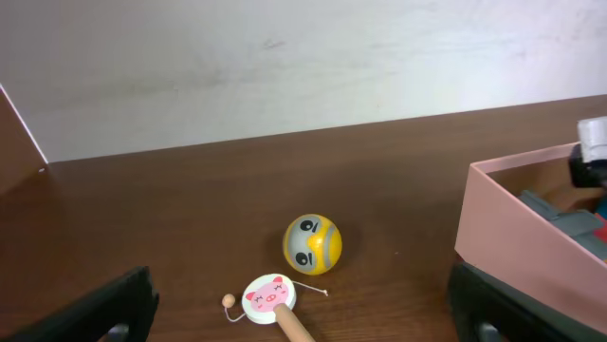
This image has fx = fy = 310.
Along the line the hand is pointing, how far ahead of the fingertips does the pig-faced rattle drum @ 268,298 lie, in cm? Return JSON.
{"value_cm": 13.0}
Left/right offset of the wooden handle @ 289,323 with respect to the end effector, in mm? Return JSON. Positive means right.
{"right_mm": -12}
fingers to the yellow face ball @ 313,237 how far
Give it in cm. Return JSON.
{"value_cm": 18.8}
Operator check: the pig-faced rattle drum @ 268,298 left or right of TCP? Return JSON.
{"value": "left"}
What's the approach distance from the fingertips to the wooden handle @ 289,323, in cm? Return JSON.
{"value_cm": 10.3}
